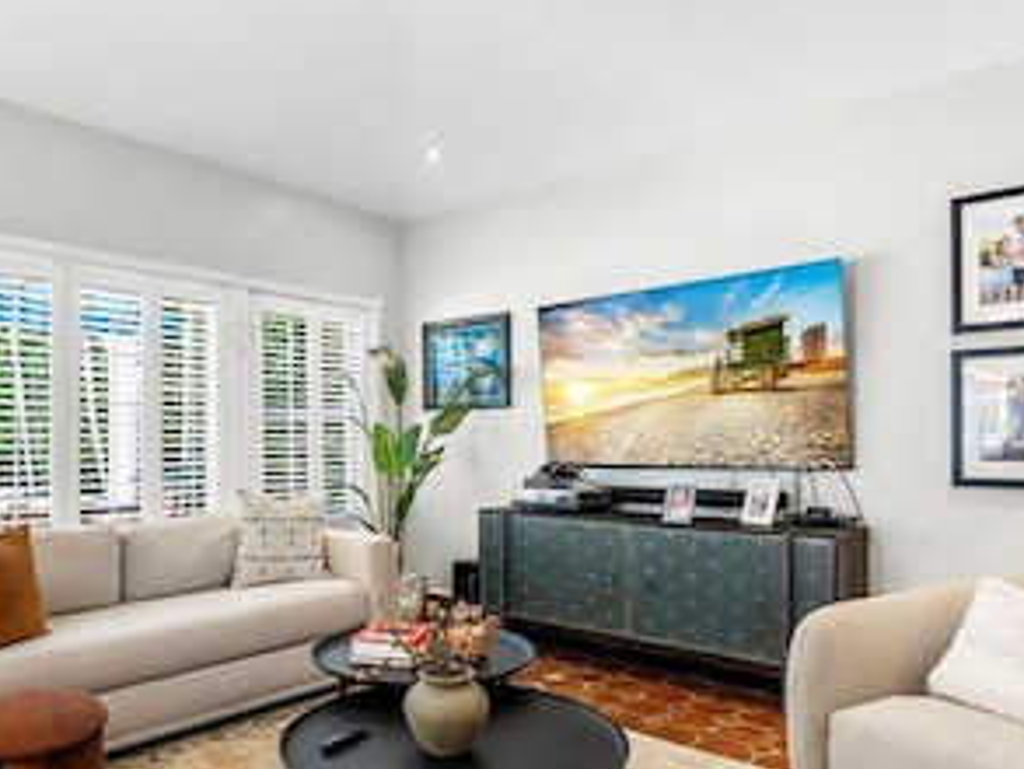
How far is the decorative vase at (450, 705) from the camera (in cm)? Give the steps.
Edge pixels: (446, 664), (446, 759)
Physical span ≈ 24.3 cm
Span in pixels = 759 − 664 = 95 px
Focal length ≈ 830 px
Depth = focal length × physical span / span in pixels = 830 × 24.3 / 95 = 212.3 cm
